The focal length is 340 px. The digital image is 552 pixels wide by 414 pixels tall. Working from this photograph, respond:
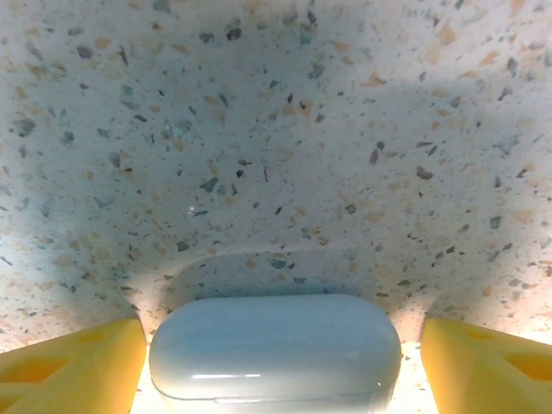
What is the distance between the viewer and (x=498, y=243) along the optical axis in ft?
0.258

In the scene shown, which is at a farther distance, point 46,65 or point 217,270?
point 217,270

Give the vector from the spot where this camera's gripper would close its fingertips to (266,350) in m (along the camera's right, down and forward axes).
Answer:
(-0.004, -0.004, -0.019)

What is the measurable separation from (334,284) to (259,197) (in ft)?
0.099

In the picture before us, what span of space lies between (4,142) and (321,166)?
2.51 inches

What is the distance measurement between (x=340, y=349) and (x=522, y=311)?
2.12 inches

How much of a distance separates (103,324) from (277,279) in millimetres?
45

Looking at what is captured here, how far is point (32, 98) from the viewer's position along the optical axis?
0.063 m

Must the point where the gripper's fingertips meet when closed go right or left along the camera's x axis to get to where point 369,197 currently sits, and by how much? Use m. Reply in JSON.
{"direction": "right", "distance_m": 0.019}

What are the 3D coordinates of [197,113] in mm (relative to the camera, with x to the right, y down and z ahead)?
(-15, -19, 64)

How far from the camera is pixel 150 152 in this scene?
6.8 centimetres

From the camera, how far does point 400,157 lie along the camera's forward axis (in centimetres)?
6.8

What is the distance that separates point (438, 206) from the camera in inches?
2.91

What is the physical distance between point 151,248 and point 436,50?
0.235ft

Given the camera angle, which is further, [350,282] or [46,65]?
[350,282]

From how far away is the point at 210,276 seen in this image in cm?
8.3

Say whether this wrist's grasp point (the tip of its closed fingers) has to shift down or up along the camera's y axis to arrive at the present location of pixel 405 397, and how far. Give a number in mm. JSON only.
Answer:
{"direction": "down", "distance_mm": 25}

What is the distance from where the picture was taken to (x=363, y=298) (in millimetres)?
81

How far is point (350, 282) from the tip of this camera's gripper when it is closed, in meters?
0.025

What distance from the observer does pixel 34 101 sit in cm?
6.3

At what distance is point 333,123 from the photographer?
2.57 inches

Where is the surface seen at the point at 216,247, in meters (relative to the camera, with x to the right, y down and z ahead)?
(-0.014, 0.009, 0.079)

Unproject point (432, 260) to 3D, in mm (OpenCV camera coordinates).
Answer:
(37, 12, 81)
